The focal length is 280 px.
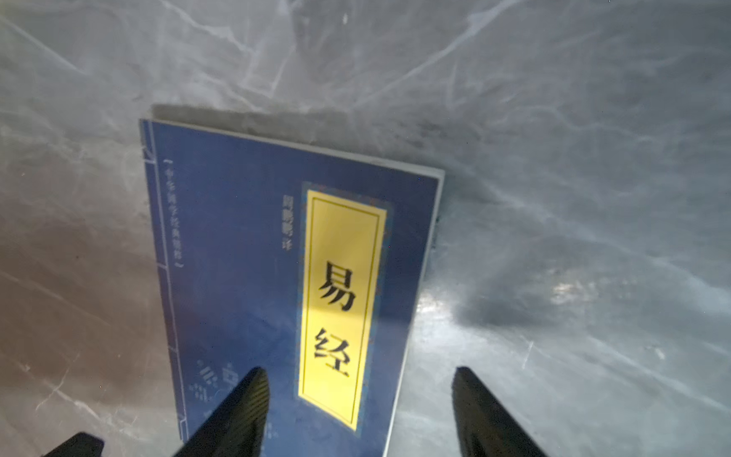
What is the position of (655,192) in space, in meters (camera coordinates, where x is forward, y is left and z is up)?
(0.084, -0.084, 0.010)

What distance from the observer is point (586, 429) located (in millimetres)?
112

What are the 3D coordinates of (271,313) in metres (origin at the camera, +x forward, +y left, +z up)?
(0.124, 0.041, -0.034)

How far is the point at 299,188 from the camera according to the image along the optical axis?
4.02 inches

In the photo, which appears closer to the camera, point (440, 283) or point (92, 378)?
point (440, 283)

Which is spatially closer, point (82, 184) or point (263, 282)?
point (263, 282)

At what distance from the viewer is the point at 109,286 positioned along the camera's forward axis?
17.3 centimetres

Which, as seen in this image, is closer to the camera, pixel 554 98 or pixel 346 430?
pixel 554 98

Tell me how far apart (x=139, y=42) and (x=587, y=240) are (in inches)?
7.41

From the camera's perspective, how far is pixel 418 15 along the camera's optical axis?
0.087 m

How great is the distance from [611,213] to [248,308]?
0.140 metres

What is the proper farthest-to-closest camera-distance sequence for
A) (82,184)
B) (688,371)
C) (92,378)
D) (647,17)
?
(92,378) > (82,184) > (688,371) > (647,17)

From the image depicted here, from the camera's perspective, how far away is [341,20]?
0.307 feet

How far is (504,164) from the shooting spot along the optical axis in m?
0.093

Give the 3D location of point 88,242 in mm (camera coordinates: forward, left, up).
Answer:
(167, 168, -8)

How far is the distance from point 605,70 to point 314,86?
0.089m

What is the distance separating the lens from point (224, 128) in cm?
11.8

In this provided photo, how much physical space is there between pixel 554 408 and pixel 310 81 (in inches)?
5.87

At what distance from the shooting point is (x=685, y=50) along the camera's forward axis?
0.242ft

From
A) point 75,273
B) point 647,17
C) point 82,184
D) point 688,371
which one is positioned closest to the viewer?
point 647,17

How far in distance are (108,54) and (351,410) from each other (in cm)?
18.4

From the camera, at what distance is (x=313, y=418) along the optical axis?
0.132 m

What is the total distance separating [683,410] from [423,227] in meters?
0.108
